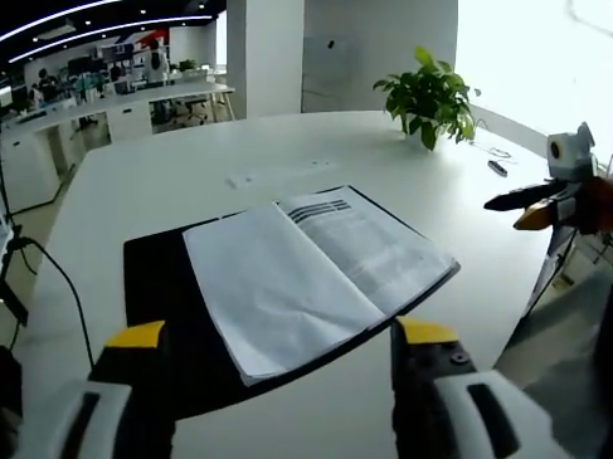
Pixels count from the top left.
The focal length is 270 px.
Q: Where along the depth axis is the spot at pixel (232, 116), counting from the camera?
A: 2949mm
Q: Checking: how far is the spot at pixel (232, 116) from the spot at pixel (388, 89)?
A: 2543mm
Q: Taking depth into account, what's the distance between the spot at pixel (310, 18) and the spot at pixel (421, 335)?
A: 4204mm
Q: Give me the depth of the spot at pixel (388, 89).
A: 893mm
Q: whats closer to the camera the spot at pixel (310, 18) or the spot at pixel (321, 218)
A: the spot at pixel (321, 218)
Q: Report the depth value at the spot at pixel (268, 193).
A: 558mm
